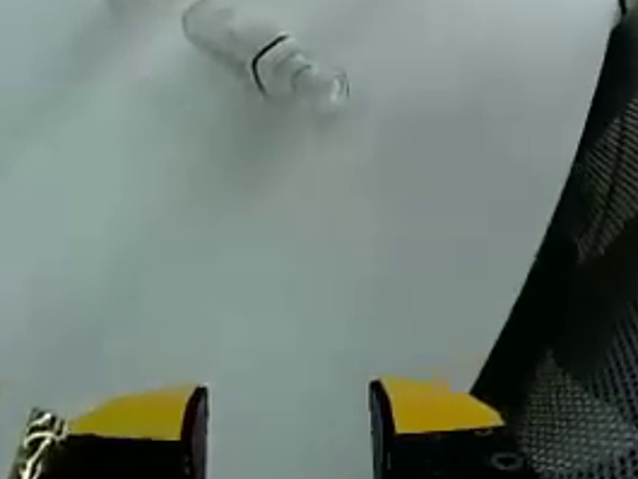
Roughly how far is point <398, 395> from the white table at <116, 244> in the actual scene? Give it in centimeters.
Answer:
Approx. 17.9 centimeters.
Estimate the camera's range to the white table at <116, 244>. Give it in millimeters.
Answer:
Approx. 238 millimeters.
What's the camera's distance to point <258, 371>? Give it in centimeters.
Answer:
Approx. 19.4 centimeters.
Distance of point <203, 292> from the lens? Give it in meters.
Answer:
Approx. 0.217 meters.
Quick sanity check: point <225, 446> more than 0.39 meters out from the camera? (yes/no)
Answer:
No.
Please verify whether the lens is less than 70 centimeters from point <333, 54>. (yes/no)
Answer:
Yes.
